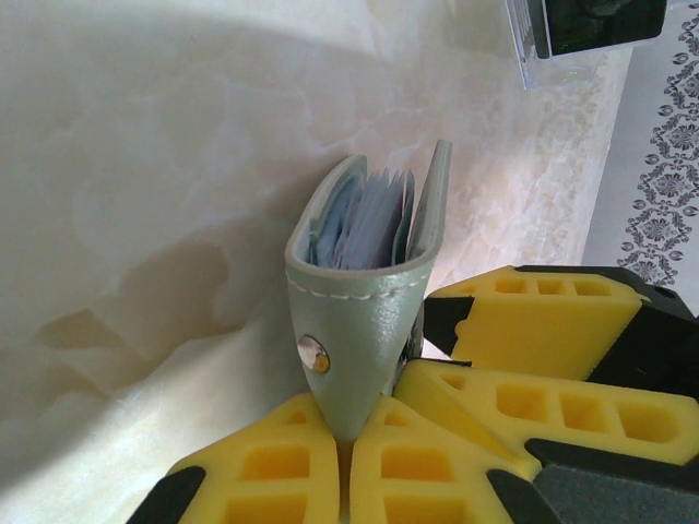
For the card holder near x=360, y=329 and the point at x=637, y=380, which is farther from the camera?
The point at x=637, y=380.
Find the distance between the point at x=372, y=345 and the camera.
0.069 meters.
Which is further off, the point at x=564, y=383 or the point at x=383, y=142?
The point at x=383, y=142.
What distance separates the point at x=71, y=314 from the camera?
0.077 meters.
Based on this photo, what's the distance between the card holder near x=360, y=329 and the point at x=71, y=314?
0.053 meters.
